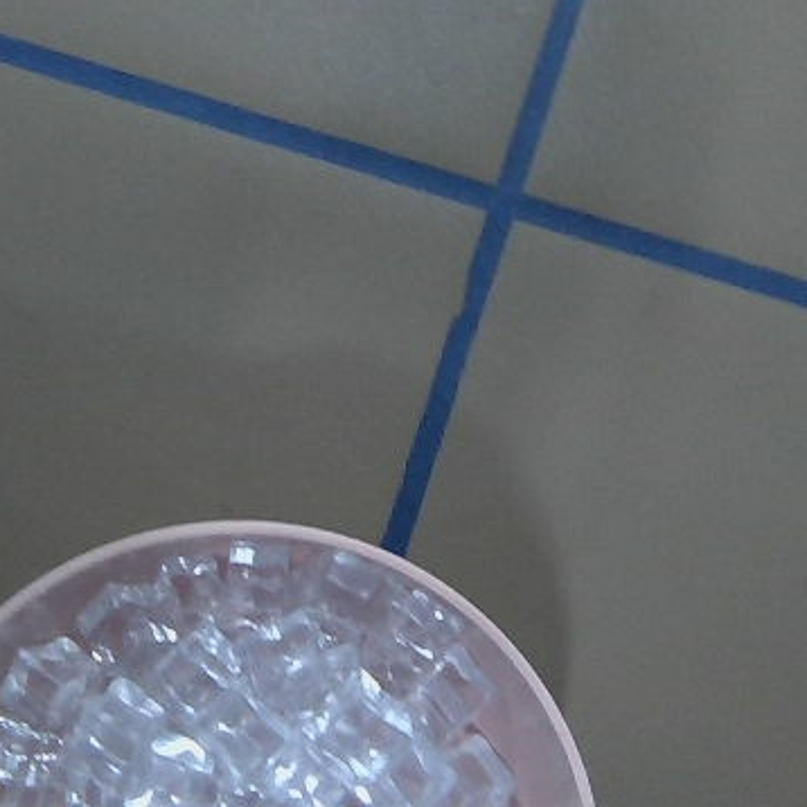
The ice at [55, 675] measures 2.5 cm across.
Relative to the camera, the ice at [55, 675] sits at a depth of 33.3 cm.
